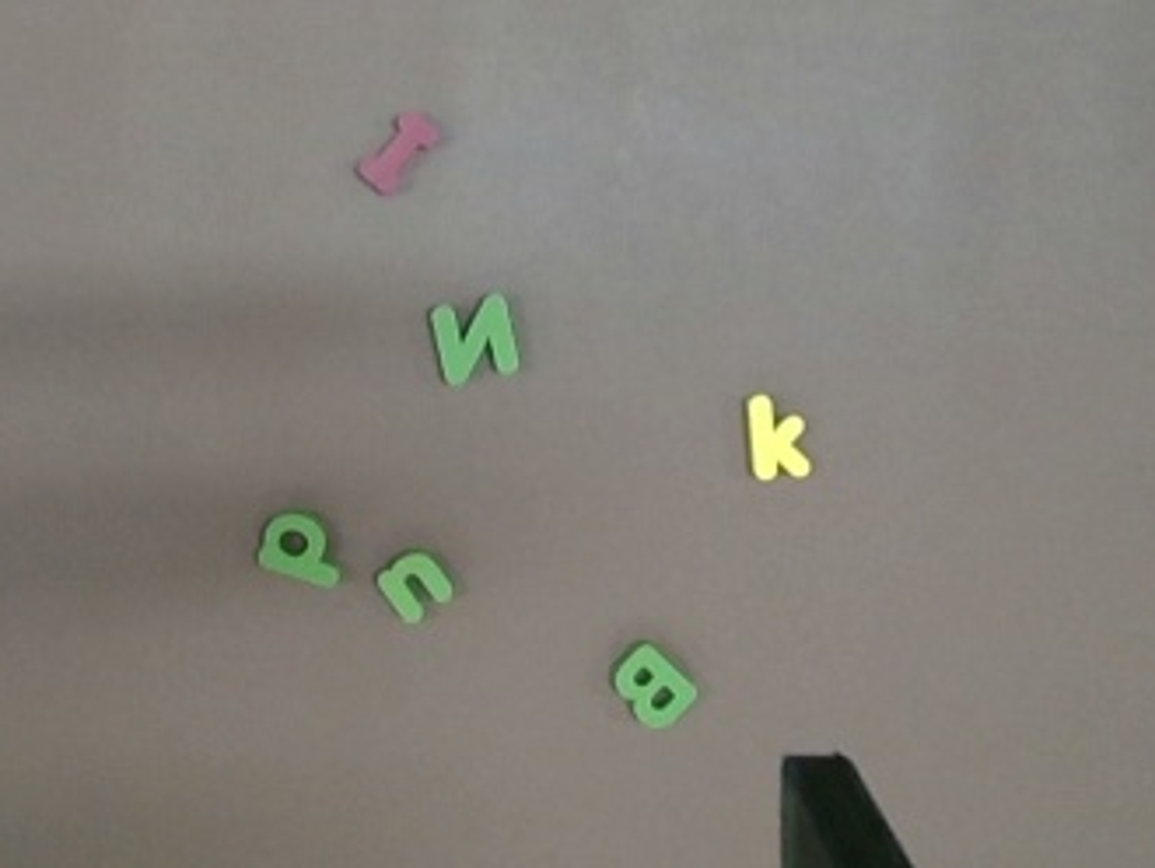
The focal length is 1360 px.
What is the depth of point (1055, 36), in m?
0.534
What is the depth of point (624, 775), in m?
0.541
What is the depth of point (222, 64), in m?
0.525
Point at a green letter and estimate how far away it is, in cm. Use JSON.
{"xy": [659, 691], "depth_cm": 53.3}
